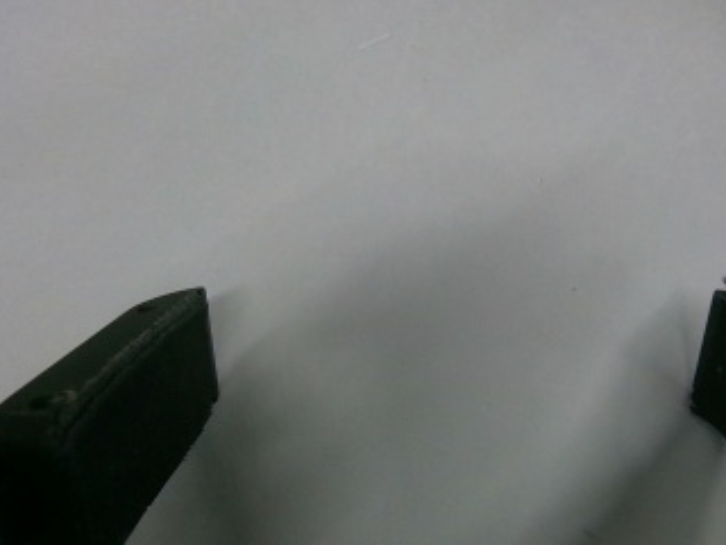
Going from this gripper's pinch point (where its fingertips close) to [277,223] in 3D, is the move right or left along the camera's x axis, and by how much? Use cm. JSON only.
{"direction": "left", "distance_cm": 4.1}

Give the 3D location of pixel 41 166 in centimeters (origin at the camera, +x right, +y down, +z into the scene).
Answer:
(-8.3, -2.7, 13.4)

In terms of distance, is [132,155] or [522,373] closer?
[522,373]

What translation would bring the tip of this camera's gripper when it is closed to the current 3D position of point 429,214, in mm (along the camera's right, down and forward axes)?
(-5, -20, 8)

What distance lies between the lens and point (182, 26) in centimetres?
15.4

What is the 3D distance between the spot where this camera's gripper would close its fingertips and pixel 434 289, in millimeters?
6

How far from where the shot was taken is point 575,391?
98 millimetres

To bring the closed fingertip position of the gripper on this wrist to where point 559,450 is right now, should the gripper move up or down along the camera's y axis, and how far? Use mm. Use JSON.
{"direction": "down", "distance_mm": 29}

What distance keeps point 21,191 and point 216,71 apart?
59 mm

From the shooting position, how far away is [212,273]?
117mm

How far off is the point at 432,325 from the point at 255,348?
0.126ft

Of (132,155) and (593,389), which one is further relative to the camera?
(132,155)

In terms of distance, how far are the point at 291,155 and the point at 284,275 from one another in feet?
0.113

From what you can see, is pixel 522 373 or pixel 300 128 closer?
pixel 522 373

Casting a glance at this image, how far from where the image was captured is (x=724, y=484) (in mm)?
87

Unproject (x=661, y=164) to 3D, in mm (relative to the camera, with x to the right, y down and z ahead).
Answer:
(77, -28, 119)

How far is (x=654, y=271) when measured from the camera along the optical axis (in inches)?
4.21

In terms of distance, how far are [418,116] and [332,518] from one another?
0.324 ft

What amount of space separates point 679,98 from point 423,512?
0.126 meters

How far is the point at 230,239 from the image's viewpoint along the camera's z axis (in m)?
0.120

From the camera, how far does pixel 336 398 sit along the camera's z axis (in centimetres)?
10.2

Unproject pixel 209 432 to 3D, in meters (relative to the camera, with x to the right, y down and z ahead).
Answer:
(-0.030, 0.031, 0.099)

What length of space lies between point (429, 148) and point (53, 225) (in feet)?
0.311

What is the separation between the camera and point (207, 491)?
94 millimetres

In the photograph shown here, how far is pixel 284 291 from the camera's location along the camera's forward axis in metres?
0.113
